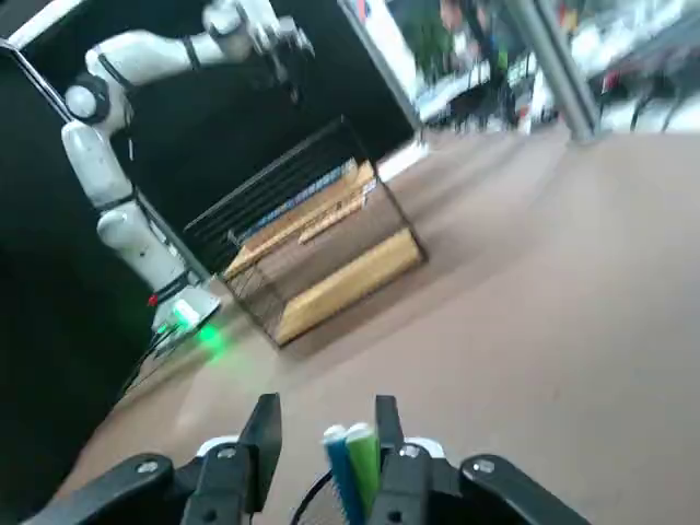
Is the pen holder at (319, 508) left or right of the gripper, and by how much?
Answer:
left: 1.9 centimetres
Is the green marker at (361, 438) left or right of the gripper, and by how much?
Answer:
right: 1.4 centimetres
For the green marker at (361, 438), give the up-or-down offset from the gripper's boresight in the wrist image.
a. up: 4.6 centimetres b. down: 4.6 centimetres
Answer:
b
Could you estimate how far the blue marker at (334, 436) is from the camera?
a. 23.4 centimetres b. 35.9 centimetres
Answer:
a
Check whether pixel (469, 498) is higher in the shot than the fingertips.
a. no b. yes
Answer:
a
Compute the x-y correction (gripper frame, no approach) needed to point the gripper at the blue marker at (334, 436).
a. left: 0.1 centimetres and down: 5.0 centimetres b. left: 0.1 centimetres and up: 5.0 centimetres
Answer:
a
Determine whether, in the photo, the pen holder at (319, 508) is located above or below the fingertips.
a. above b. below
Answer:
b
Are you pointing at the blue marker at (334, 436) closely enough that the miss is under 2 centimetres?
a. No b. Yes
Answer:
a
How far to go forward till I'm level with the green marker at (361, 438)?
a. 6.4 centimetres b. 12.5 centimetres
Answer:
a
